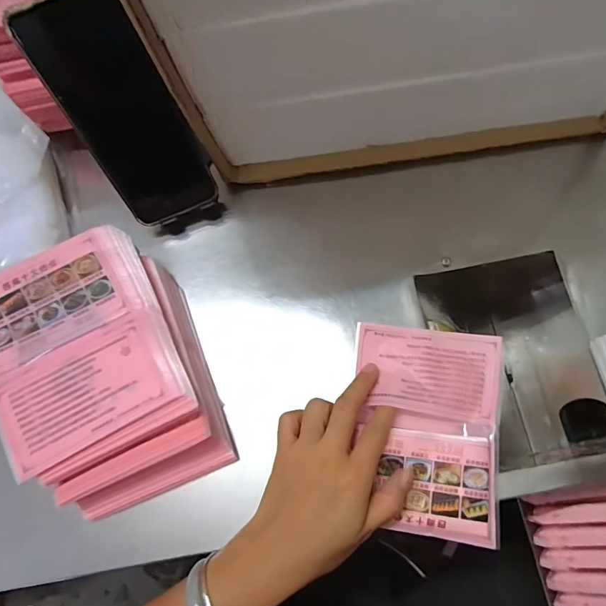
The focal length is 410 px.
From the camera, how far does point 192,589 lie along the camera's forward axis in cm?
27.1

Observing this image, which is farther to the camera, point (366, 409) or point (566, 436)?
point (566, 436)

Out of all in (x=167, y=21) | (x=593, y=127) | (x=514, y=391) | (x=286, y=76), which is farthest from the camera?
(x=514, y=391)

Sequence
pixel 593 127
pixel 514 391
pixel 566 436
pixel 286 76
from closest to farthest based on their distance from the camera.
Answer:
pixel 286 76
pixel 593 127
pixel 566 436
pixel 514 391

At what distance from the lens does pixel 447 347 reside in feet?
1.102

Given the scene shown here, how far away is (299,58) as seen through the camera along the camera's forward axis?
13.29 inches

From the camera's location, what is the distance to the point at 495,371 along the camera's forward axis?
320mm

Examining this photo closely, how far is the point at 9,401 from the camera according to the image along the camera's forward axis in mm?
316

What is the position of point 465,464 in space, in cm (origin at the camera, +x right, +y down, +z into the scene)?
(12.1, 12.1, 29.0)

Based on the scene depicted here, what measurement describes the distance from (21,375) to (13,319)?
50mm

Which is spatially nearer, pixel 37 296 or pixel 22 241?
pixel 37 296

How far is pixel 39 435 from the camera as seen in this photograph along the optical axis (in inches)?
12.11

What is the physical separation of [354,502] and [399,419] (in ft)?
0.257

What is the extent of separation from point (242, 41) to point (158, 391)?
261 mm

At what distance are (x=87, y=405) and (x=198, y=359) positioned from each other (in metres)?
0.086

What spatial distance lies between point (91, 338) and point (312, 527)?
220 millimetres

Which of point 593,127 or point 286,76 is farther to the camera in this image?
point 593,127

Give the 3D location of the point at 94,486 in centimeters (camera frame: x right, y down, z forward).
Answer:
(-15.3, 13.8, 30.4)

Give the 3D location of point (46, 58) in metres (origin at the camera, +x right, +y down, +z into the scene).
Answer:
(-0.185, -0.174, 0.328)

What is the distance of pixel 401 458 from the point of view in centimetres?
30.0

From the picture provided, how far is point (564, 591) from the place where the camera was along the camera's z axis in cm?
34.3

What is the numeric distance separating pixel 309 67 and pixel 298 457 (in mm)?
303

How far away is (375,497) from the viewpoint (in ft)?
0.910
